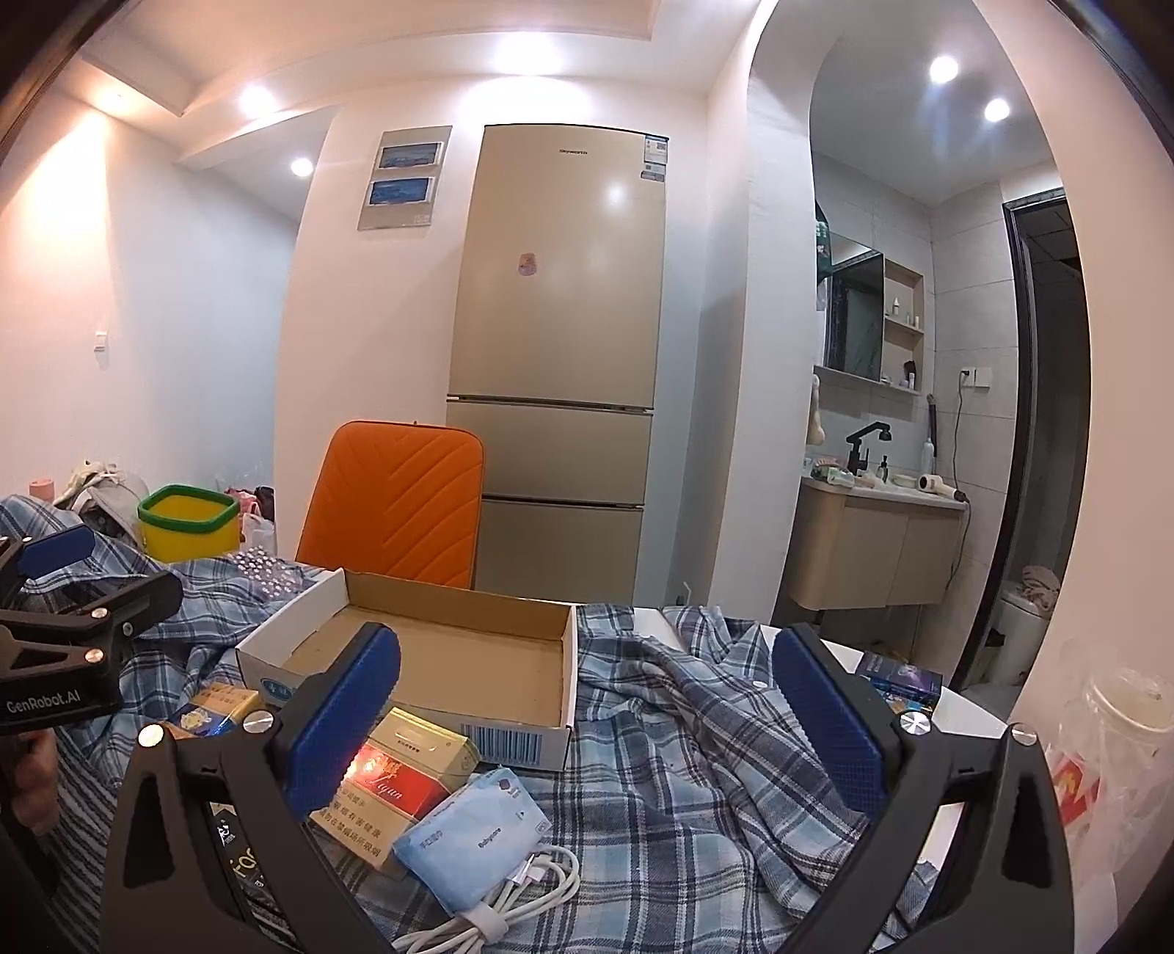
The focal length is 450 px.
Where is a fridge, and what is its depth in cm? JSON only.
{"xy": [556, 329], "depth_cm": 104.8}
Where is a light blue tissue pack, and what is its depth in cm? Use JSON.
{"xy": [475, 839], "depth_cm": 15.3}
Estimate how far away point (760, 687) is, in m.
0.314
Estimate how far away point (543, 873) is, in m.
0.164
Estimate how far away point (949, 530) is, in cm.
127.6
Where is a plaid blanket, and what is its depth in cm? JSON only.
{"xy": [698, 809], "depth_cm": 21.7}
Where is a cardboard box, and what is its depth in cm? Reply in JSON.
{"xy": [491, 667], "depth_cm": 35.5}
